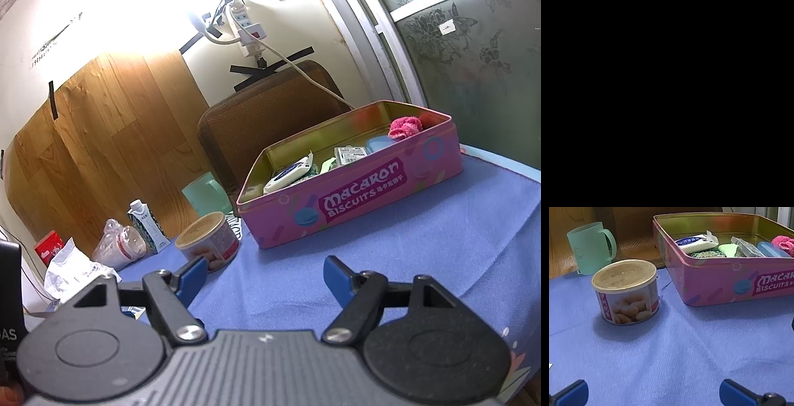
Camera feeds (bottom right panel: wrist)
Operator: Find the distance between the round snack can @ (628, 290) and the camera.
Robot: Around 22.5 cm.
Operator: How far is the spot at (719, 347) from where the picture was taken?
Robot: 21.6 cm.
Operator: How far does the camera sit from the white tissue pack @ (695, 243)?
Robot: Depth: 37.4 cm.
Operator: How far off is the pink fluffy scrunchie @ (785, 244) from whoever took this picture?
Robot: The camera is 37.4 cm from the pink fluffy scrunchie @ (785, 244).
